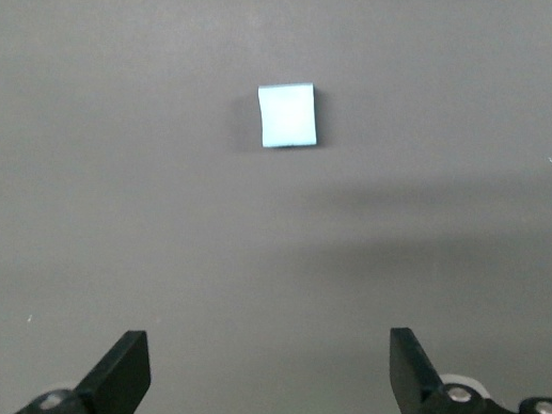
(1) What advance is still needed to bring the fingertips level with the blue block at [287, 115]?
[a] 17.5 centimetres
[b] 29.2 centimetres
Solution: [b] 29.2 centimetres
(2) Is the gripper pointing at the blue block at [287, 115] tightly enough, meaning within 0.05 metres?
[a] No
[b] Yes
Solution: [a] No
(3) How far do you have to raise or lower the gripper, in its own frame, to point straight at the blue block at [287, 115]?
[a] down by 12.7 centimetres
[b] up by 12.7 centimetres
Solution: [b] up by 12.7 centimetres
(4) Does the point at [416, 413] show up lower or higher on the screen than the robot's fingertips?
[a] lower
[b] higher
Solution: [a] lower
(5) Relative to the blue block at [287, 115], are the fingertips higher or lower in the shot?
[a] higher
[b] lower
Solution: [b] lower
